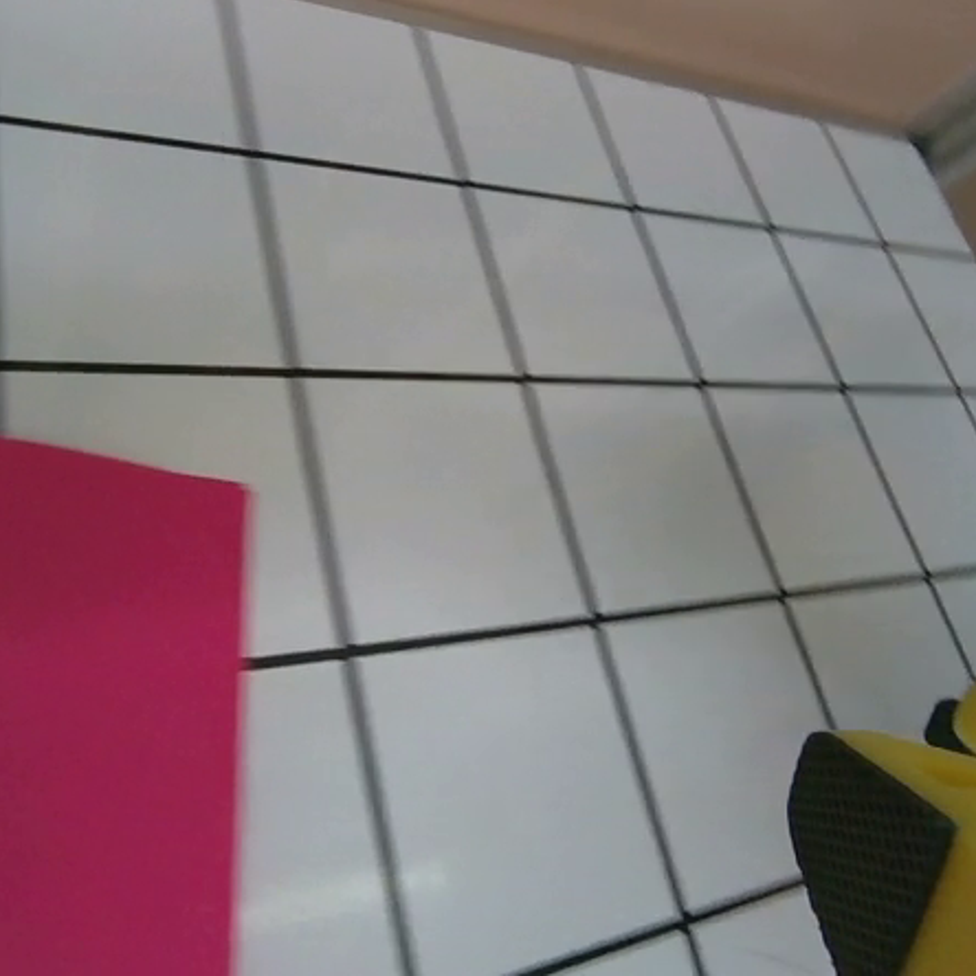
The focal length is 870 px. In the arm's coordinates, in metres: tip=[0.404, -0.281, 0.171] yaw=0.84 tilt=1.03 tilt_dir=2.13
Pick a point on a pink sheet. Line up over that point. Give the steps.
Pink sheet: at (69, 640)
Going straight down, the gripper lands at: (109, 862)
Offset right in the picture ≈ -0.019 m
Offset up in the picture ≈ 0.056 m
Picture right, in the arm's axes = (cos(yaw), sin(yaw)) = (cos(0.84), sin(0.84)) = (0.667, 0.745)
Picture up, in the arm's axes = (-sin(yaw), cos(yaw)) = (-0.745, 0.667)
Move = offset right × picture right + offset up × picture up = -0.019 × (0.667, 0.745) + 0.056 × (-0.745, 0.667) = (-0.054, 0.023) m
Target = tip + move = (0.404, -0.281) + (-0.054, 0.023) = (0.350, -0.258) m
Distance to move = √((-0.054)² + 0.023²) = 0.059 m
Lined up before the move (within 0.02 m)? 0.059 ≥ 0.02, so no
